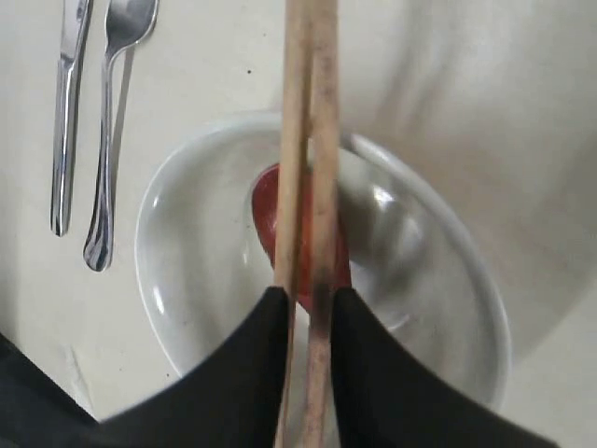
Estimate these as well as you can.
the spot at pixel column 93, row 28 vs the spot at pixel column 409, row 29, which is further away
A: the spot at pixel column 409, row 29 B: the spot at pixel column 93, row 28
B: the spot at pixel column 93, row 28
Which is closer to the camera if you compare the spot at pixel column 125, row 55 and the spot at pixel column 104, row 328?
A: the spot at pixel column 104, row 328 B: the spot at pixel column 125, row 55
B: the spot at pixel column 125, row 55
nearer the camera? the spot at pixel column 578, row 368 or the spot at pixel column 70, row 191
A: the spot at pixel column 578, row 368 B: the spot at pixel column 70, row 191
A: the spot at pixel column 578, row 368
How far from the spot at pixel column 409, row 29 is the spot at pixel column 93, row 28?
A: 76 millimeters B: 149 millimeters
B: 149 millimeters
dist the spot at pixel column 70, row 191 to the spot at pixel column 349, row 222?
A: 175 millimeters B: 360 millimeters C: 251 millimeters
A: 175 millimeters
